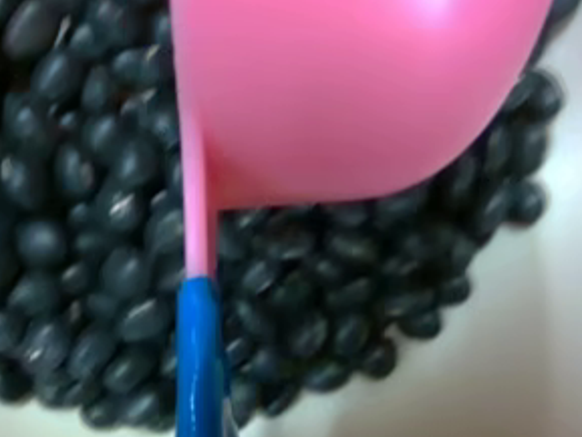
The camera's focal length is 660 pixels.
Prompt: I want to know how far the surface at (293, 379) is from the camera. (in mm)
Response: The camera is 131 millimetres from the surface at (293, 379).

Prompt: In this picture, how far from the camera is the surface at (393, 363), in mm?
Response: 130 millimetres or so.

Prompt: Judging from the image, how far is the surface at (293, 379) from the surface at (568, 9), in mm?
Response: 83 millimetres or so.

